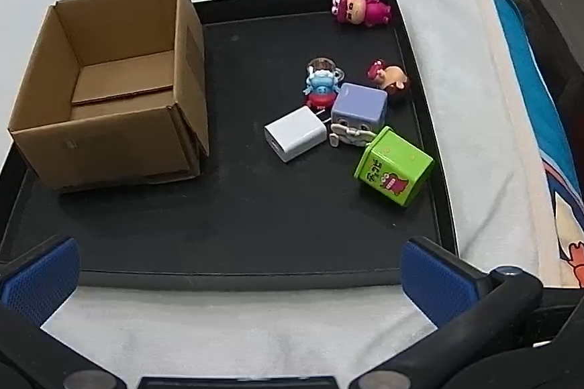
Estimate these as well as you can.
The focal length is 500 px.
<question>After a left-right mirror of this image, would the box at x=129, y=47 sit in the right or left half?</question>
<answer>right</answer>
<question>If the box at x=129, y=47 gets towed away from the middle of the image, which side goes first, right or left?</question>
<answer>left</answer>
